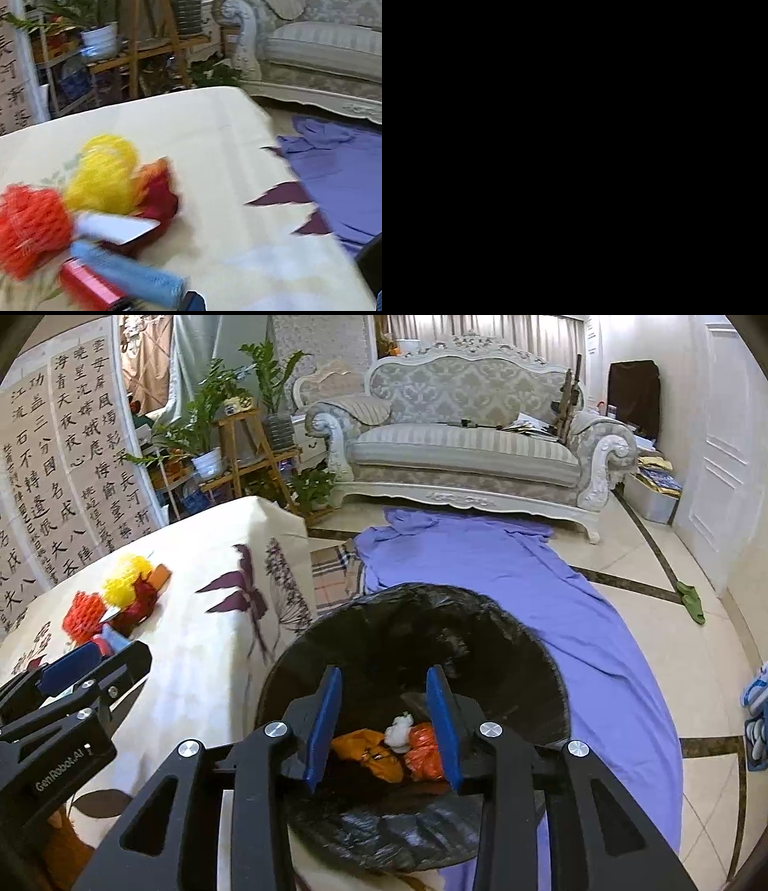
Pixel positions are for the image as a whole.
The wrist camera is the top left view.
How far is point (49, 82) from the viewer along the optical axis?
4.638ft

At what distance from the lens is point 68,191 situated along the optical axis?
23.8cm

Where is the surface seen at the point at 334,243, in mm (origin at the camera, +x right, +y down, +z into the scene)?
(91, 55, 196)

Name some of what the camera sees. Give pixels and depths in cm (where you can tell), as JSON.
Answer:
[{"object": "yellow foam net", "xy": [103, 172]}, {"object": "red box", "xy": [90, 290], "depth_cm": 17.1}, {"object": "blue net sleeve", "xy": [132, 272]}, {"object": "red foam net", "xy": [27, 233]}]

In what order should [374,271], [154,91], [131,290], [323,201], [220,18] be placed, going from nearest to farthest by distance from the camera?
[131,290], [374,271], [323,201], [154,91], [220,18]

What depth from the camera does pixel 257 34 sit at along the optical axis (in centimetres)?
166.1

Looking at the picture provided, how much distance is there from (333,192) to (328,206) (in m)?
0.087

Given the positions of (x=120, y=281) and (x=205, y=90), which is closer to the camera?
(x=120, y=281)

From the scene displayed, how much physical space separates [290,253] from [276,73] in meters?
1.620

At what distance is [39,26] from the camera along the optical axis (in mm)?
1162

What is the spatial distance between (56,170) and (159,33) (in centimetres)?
131.6

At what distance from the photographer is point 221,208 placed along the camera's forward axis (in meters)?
0.244

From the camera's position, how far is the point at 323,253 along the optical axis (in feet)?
0.626

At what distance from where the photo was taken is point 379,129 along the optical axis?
4.984 feet

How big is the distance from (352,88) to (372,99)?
109mm

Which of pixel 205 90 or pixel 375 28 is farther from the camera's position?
pixel 375 28

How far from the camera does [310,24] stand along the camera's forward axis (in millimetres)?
1611

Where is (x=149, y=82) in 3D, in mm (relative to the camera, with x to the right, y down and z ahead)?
(-203, -337, 1552)
